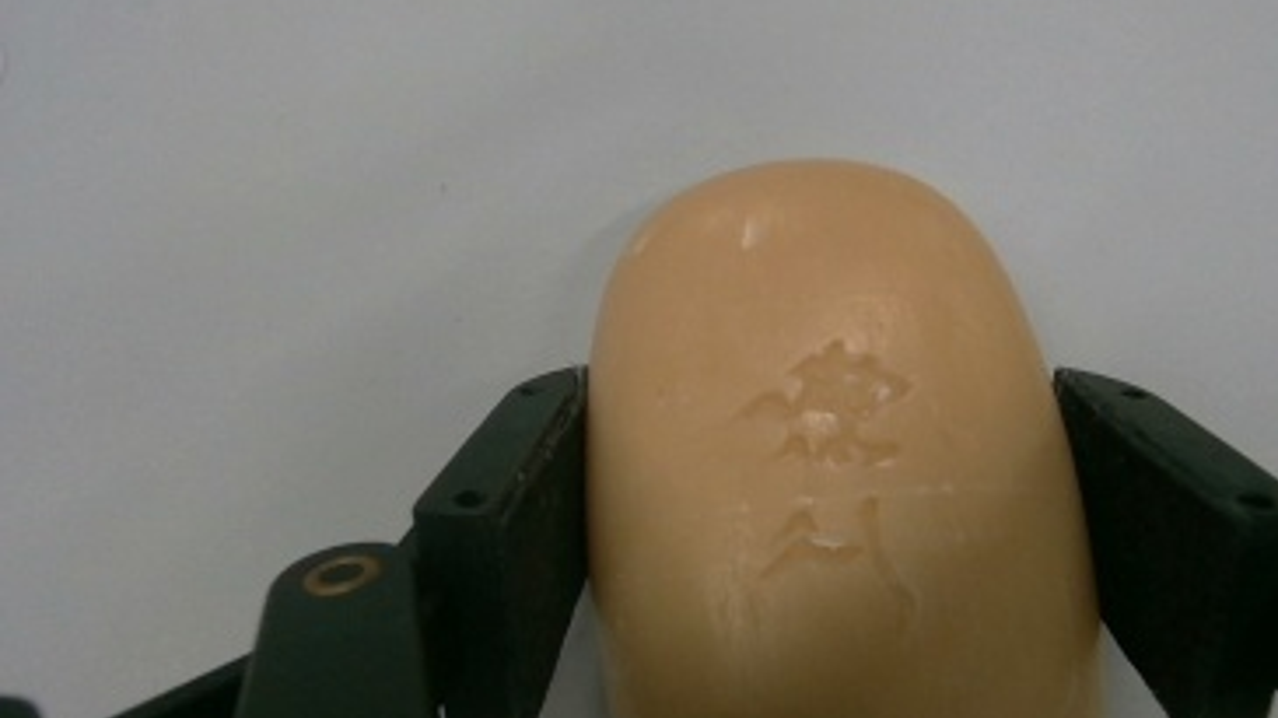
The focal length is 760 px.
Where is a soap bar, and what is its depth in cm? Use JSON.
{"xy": [842, 569], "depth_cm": 7.2}
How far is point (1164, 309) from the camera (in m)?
0.115
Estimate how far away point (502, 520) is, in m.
0.066
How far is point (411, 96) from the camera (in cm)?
12.7
